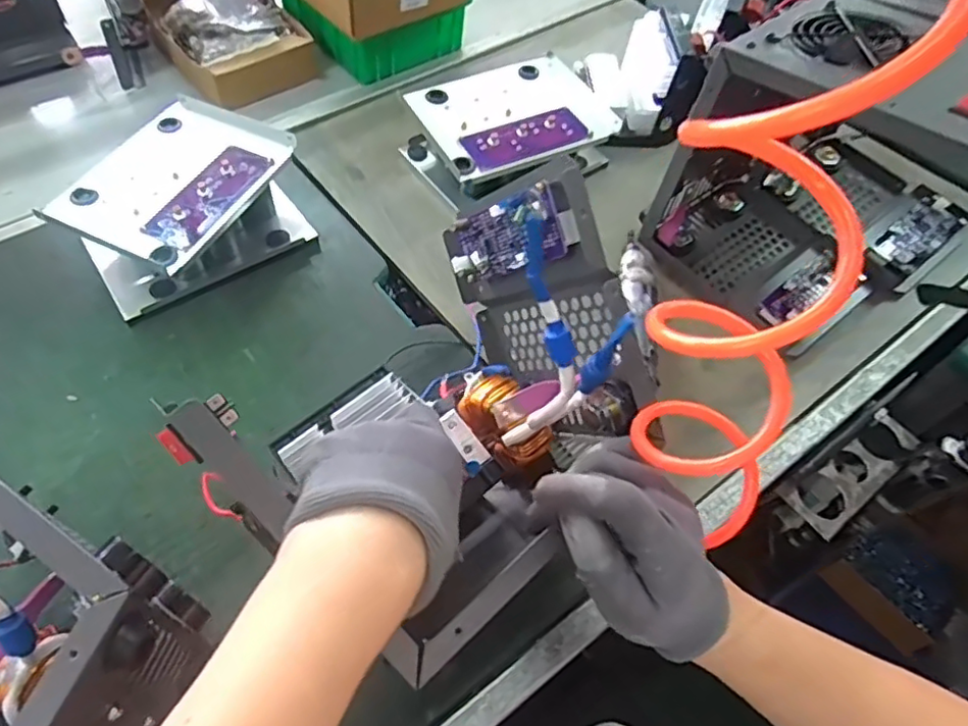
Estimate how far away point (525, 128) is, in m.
0.663
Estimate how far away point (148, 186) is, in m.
0.572
